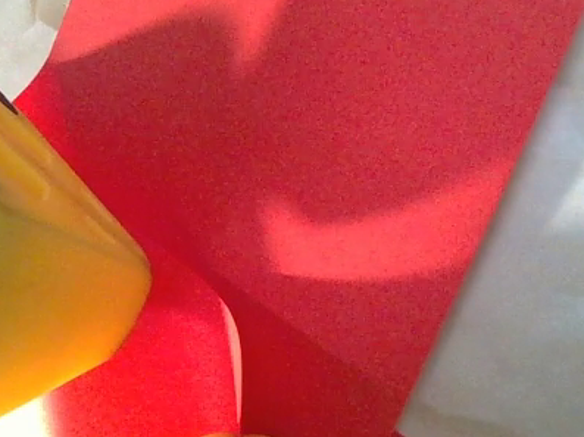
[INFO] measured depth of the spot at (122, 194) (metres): 0.109
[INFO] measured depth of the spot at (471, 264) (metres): 0.084
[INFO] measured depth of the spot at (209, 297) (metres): 0.098
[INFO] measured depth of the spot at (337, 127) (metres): 0.094
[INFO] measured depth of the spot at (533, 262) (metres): 0.081
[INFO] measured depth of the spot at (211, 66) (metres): 0.106
